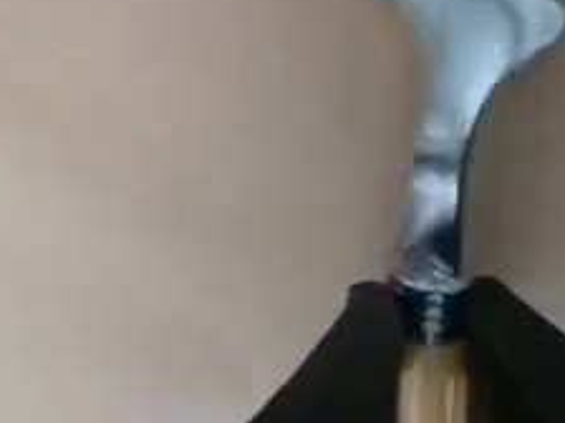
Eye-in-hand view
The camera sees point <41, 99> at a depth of 118 millimeters.
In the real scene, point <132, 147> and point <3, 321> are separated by 46 millimeters, point to point.
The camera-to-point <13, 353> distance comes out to 147 millimeters.
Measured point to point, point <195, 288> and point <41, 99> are 36 millimeters apart.
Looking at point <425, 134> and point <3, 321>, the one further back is point <3, 321>.
